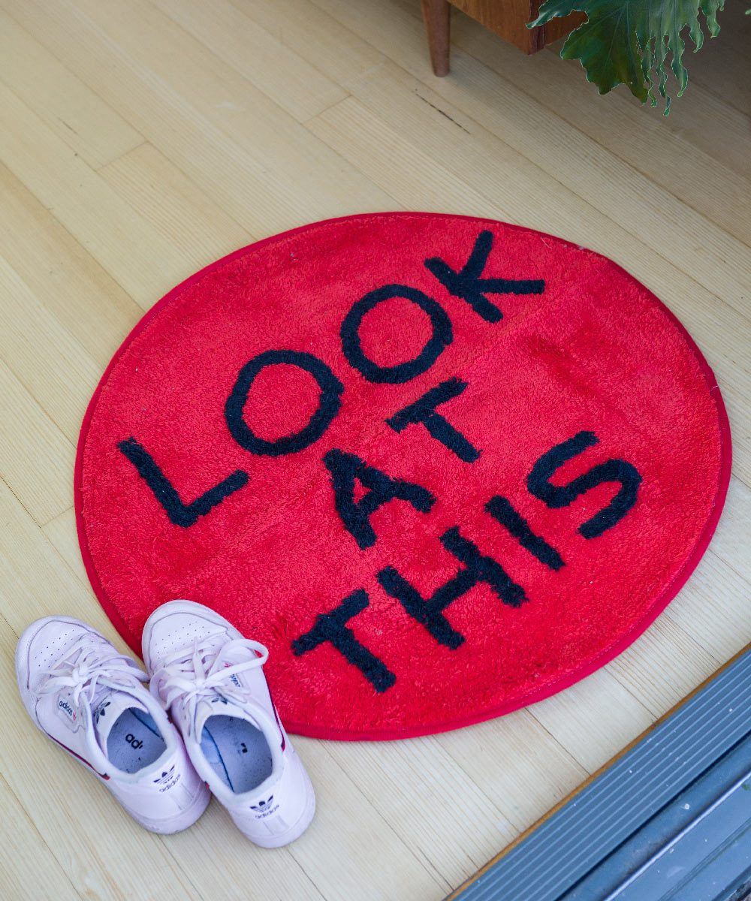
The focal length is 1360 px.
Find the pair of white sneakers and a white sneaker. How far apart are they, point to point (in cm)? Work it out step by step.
Pair of white sneakers: at (170, 720), depth ≈ 139.9 cm
White sneaker: at (229, 720), depth ≈ 137.7 cm
Gap across the image ≈ 6.4 cm
Depth gap = 139.9 - 137.7 = 2.2 cm
Total distance = √(gap across the image² + depth gap²) = √(6.4² + 2.2²) = 6.8 cm
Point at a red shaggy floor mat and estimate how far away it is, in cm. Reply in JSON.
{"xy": [405, 465], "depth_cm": 158.2}
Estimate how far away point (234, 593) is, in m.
1.514
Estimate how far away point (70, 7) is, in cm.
211.4
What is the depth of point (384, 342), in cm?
167.8
